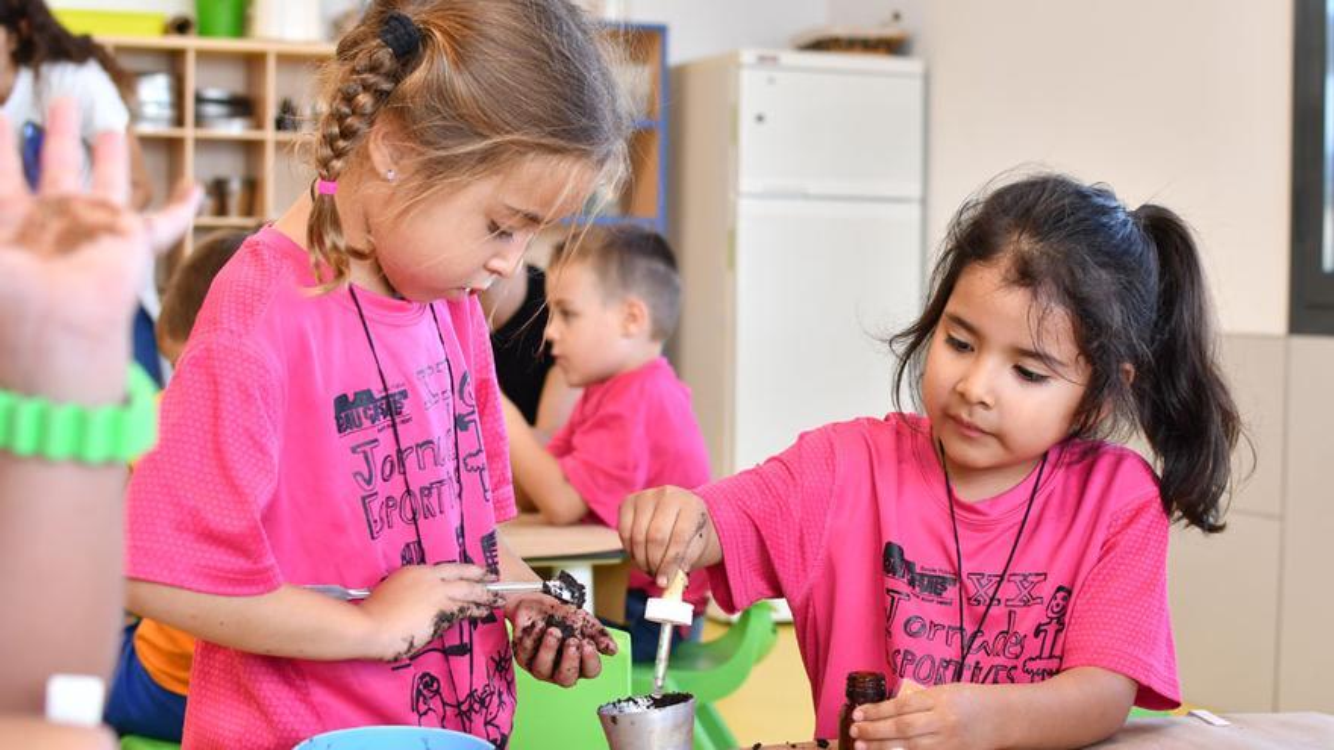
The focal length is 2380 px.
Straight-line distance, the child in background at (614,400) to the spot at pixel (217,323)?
roughly 5.0 ft
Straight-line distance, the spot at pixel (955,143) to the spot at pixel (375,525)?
roughly 11.9 ft
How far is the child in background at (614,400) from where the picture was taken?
roughly 13.9 ft
